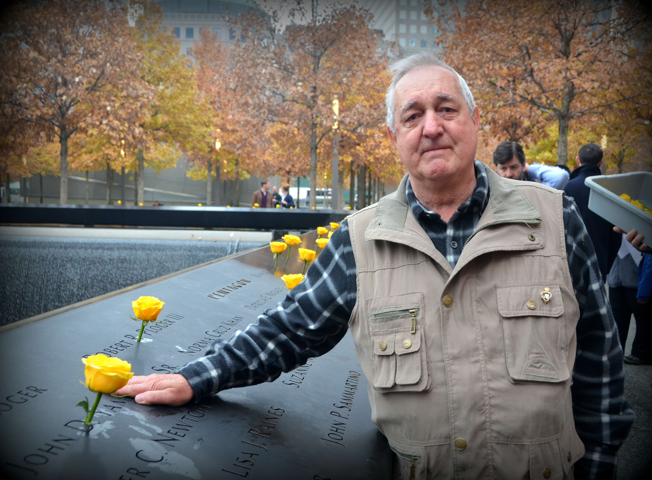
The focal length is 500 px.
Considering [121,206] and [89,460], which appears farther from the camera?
[121,206]

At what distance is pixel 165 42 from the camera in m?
21.2

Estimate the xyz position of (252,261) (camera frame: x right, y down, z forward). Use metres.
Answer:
(-0.64, 0.19, 4.40)

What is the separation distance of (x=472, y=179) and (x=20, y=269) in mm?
6330

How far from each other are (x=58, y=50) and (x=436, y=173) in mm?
16360

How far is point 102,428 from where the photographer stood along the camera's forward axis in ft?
4.85

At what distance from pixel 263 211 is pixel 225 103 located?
531 inches

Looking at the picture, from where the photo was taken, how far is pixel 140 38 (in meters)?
20.4

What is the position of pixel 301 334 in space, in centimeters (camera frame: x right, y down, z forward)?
(-9, 35, 186)

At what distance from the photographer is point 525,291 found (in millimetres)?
1587

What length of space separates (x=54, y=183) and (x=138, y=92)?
27.9m

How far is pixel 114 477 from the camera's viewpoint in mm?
1300

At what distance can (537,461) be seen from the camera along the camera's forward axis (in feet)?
4.94

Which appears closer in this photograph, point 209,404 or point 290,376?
point 209,404

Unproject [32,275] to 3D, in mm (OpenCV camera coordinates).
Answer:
(-3713, 451, 6371)

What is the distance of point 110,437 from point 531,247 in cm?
140

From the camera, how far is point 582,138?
72.3ft

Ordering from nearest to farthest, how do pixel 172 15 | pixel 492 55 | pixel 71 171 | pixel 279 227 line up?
pixel 279 227, pixel 492 55, pixel 71 171, pixel 172 15

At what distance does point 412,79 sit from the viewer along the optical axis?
6.14ft

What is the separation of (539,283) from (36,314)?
620 cm

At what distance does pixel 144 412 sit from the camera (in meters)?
1.63

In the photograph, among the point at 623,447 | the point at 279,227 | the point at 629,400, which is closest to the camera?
the point at 623,447
